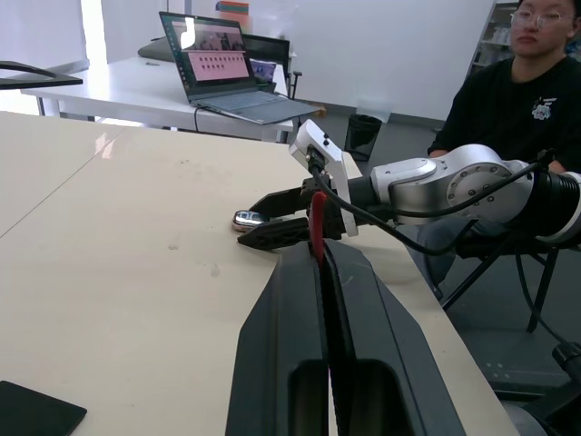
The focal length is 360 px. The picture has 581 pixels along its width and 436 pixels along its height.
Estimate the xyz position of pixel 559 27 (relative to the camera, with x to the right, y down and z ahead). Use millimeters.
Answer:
(707, -506, 936)

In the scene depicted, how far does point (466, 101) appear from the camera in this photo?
1129 mm

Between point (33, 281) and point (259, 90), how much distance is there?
3.333ft

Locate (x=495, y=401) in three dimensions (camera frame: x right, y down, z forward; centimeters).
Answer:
(14.2, 12.7, 24.8)

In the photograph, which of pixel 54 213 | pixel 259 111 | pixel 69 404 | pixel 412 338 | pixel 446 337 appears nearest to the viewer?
pixel 412 338

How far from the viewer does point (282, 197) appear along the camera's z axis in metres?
0.382

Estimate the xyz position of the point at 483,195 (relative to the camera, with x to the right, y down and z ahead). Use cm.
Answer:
(16.5, -2.0, 30.5)

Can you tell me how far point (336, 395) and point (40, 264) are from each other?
317mm

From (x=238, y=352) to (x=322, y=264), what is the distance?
0.092ft

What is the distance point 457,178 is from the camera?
1.015 ft

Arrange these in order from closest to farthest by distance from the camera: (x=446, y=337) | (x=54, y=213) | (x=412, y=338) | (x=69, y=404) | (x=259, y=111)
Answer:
(x=412, y=338), (x=69, y=404), (x=446, y=337), (x=54, y=213), (x=259, y=111)

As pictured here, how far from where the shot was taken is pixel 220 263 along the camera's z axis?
0.334 metres

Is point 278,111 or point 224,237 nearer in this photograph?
point 224,237

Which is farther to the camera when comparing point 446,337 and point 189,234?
point 189,234

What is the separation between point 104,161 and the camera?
0.500 m

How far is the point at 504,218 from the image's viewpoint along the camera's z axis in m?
0.325

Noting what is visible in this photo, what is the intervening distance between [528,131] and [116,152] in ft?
3.470

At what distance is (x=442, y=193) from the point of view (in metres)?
0.317

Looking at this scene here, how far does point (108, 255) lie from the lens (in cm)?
32.1

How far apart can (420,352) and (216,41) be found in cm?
116.3

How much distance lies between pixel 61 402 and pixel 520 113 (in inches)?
47.58

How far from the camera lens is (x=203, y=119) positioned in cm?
89.6

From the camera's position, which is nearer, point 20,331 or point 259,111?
point 20,331
